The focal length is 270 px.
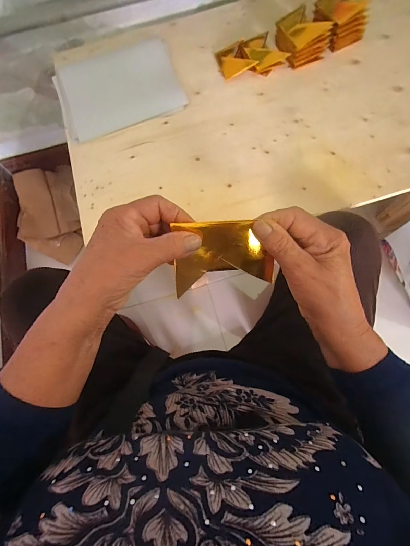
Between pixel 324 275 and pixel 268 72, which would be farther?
pixel 268 72

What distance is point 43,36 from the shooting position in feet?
2.341

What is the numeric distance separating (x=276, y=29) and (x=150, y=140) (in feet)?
1.360

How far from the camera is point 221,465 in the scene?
193 millimetres

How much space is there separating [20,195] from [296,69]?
0.995 m

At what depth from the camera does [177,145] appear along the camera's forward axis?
580 mm

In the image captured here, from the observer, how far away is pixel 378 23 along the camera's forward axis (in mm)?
676

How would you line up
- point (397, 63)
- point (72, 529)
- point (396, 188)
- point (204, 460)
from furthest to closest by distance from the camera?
1. point (397, 63)
2. point (396, 188)
3. point (204, 460)
4. point (72, 529)

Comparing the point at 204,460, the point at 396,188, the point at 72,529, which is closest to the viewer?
the point at 72,529

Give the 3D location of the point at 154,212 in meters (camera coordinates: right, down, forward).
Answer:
(-0.044, -0.052, 0.237)

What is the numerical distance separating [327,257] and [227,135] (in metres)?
0.455

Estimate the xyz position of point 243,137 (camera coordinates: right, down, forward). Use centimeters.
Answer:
(8.1, -28.1, 57.2)

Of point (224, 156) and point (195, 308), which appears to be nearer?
point (224, 156)

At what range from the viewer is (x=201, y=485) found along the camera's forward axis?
18.2 centimetres

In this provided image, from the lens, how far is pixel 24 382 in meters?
0.212

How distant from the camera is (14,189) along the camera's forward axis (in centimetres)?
102.3

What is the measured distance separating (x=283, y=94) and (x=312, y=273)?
1.806 ft

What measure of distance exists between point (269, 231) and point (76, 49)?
832 mm

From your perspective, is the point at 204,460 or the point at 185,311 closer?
the point at 204,460

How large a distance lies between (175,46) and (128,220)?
68.4 cm

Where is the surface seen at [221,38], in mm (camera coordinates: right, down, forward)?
(40, -574, 680)

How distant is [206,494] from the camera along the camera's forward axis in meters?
0.178

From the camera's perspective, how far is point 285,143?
56.0 centimetres
